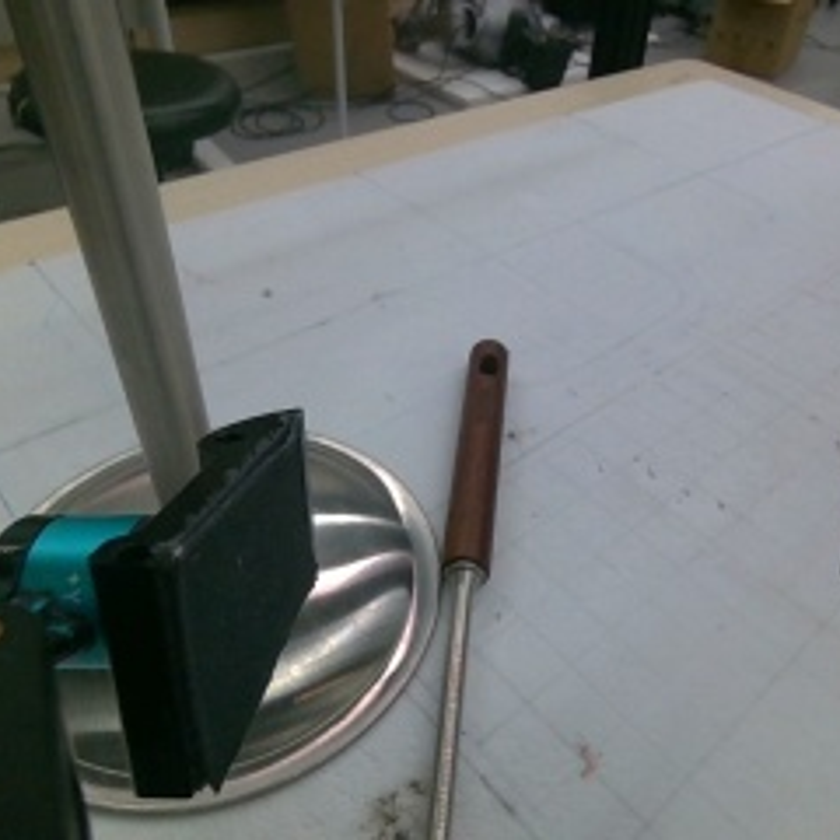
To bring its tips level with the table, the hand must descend 13.8 cm.
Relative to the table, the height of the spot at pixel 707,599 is 0.0 cm.
